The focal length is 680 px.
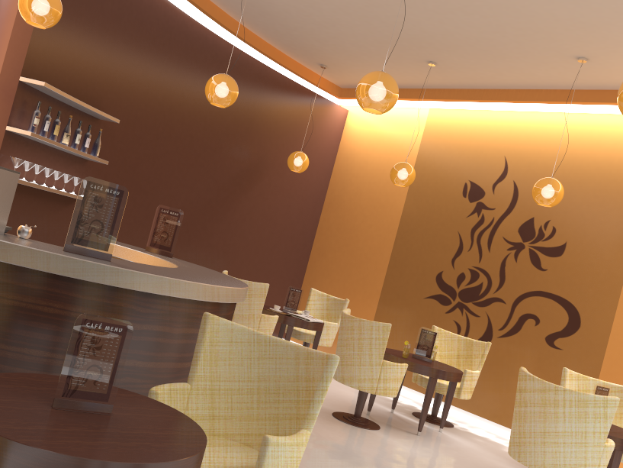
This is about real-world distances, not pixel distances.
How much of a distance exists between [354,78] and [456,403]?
15.0 feet

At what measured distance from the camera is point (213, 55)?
8.47m

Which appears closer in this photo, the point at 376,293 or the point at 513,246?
the point at 513,246

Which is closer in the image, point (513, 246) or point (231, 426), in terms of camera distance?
point (231, 426)

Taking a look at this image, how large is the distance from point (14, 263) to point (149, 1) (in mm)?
4960

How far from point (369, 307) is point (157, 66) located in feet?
14.2

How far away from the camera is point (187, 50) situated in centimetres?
807

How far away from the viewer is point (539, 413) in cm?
490

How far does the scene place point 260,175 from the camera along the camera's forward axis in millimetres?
9547

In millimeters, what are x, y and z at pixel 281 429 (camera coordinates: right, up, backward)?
(-137, -900, -3103)

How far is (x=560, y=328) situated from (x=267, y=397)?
5.42 meters

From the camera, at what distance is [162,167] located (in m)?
8.12

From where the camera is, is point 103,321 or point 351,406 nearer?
point 103,321

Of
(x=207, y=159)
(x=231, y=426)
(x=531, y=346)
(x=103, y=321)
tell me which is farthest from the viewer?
(x=207, y=159)

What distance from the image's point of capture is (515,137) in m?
8.59

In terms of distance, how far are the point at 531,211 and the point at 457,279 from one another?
124 centimetres

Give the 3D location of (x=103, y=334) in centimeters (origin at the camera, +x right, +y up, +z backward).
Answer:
(-73, -35, -233)

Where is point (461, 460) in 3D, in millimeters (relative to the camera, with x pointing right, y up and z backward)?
(1346, -2032, -6081)

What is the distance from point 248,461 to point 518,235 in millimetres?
6098

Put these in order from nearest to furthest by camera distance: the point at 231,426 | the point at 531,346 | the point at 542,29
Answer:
the point at 231,426
the point at 542,29
the point at 531,346

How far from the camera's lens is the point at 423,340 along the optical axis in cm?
709

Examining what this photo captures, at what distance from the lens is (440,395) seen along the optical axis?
7.61 metres

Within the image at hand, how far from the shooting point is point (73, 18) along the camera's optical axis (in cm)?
635
